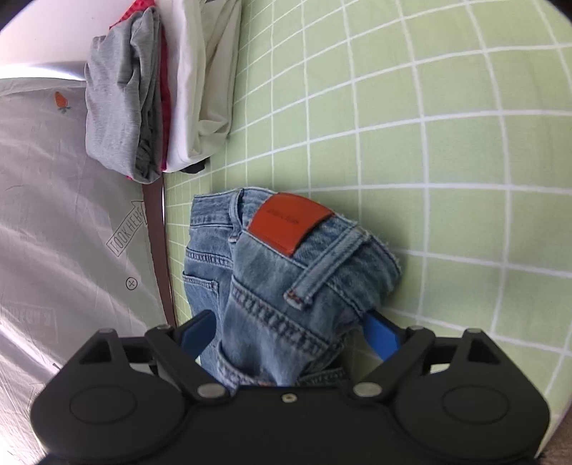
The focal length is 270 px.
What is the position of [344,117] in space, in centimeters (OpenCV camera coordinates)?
(3.1, -7.9, 14.3)

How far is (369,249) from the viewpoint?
0.11 metres

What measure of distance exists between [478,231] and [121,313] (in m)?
0.61

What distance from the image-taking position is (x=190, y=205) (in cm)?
37.5

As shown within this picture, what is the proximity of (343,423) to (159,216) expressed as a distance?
1.997ft

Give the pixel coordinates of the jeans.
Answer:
(286, 286)

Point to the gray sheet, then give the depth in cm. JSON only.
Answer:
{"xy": [72, 250], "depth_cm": 39.2}

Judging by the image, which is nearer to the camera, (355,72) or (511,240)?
(511,240)

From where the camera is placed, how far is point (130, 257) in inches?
18.97

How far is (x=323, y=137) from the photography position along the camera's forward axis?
0.16 m

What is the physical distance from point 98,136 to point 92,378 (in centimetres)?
33.6

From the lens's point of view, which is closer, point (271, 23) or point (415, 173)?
point (415, 173)

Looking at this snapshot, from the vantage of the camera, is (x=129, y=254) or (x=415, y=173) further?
(x=129, y=254)

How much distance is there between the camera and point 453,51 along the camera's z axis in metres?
0.08

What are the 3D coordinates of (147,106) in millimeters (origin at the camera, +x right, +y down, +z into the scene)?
(-168, -165, 243)

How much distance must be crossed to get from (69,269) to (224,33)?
0.50m

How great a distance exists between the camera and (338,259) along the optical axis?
0.11m

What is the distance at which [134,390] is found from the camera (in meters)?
0.05

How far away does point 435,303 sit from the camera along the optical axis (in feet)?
0.37
